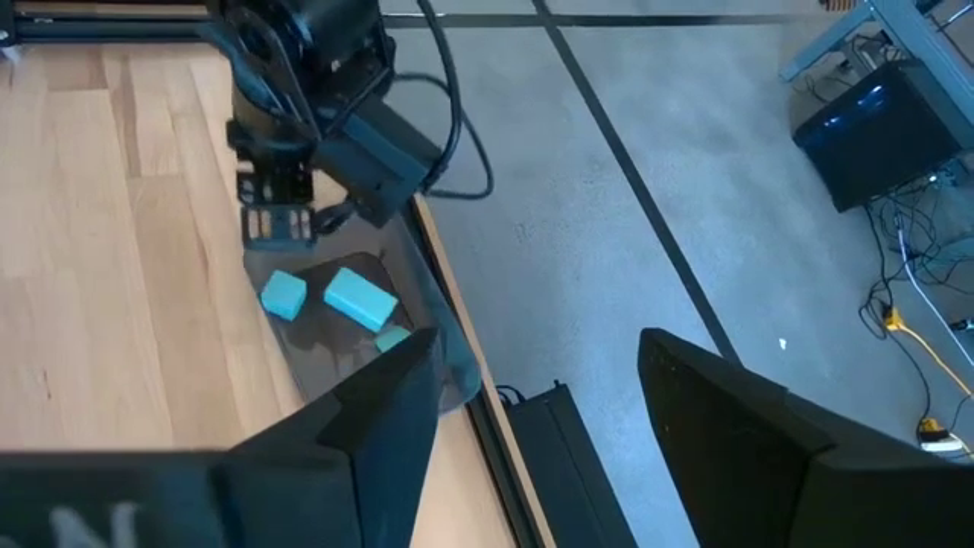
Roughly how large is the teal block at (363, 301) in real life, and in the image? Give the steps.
Actual size ≈ 6.4 cm
Opposite edges: (330, 281), (388, 317)
Size in the image = √((388 - 330)² + (317 - 281)²) = 68 px
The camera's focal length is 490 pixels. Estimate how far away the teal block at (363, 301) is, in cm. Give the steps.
Depth = focal length · actual size / size in the image = 490 · 6.4 / 68 = 46.1 cm
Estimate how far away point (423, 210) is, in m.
0.551
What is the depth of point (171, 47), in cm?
53.2
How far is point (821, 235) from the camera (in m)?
2.178
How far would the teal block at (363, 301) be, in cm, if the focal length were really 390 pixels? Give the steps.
Depth = focal length · actual size / size in the image = 390 · 6.4 / 68 = 36.7 cm
